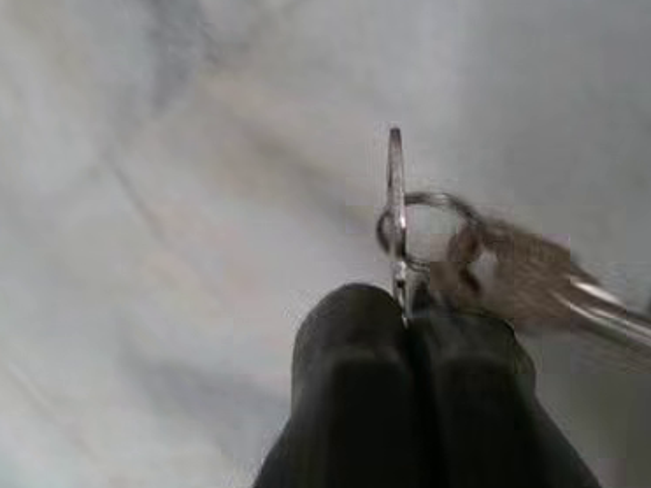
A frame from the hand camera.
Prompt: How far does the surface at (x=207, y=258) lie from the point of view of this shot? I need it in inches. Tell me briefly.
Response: 25.1 in from the camera.

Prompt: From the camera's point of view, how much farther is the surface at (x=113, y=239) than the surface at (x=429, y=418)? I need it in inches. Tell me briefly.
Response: The surface at (x=113, y=239) is farther by 22.8 in.

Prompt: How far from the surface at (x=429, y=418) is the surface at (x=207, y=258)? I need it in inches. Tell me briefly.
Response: Close to 22.8 in.

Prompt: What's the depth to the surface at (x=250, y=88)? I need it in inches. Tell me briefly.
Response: I'd estimate 25.0 in.

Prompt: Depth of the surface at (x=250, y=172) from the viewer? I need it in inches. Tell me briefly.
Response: Roughly 25.1 in.

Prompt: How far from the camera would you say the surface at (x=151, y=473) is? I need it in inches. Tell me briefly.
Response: That's 27.1 in.

